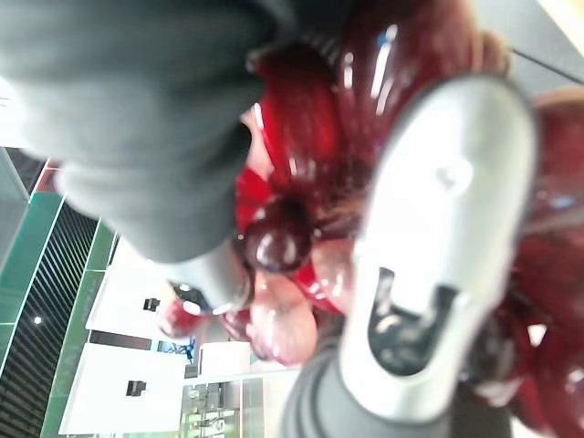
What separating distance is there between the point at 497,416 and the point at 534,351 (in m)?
0.024

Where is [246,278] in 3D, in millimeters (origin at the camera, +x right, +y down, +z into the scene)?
(-10, 14, 90)

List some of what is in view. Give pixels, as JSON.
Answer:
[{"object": "berries", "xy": [392, 55]}]

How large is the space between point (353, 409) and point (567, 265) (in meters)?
0.063

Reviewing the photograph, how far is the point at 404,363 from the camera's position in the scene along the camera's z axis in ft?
0.211

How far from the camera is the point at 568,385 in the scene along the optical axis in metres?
0.068

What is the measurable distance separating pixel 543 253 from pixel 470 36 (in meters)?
0.054

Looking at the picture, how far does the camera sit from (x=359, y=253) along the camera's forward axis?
7.1 cm

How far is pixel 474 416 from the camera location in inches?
3.20

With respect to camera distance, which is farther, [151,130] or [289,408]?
[289,408]

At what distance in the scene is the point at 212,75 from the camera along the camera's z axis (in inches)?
1.94

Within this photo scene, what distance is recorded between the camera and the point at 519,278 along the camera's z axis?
3.11 inches

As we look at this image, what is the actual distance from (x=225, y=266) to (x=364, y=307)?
0.125 feet

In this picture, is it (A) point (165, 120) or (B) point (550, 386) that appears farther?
(B) point (550, 386)

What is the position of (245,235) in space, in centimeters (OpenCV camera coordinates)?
(-1.0, 0.1, 8.7)

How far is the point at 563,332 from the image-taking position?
7.4 cm

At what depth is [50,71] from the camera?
41 mm
